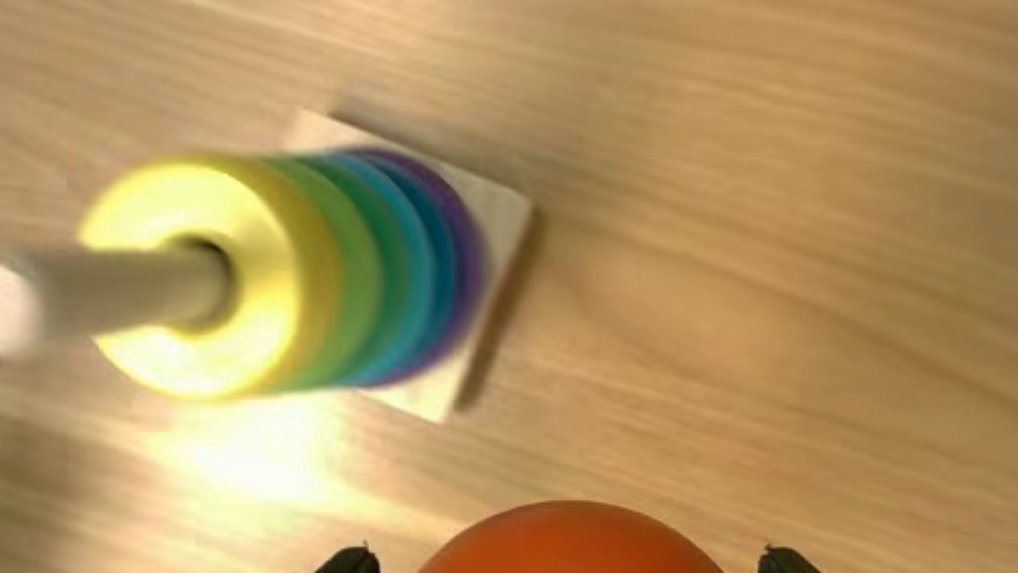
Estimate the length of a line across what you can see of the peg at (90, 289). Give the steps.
Actual span ≈ 1.3 cm
Opposite edges: (84, 250), (99, 335)
Apparent span = sqrt((99 - 84)^2 + (335 - 250)^2) = 86 px
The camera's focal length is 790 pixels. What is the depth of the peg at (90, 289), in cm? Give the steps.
Distance = focal length * actual span / apparent span = 790 * 1.3 / 86 = 11.9 cm
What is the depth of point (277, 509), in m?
0.295
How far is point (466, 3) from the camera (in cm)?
27.5
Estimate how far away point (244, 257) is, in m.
0.147
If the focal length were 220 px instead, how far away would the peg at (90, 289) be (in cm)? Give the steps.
Distance = focal length * actual span / apparent span = 220 * 1.3 / 86 = 3.3 cm
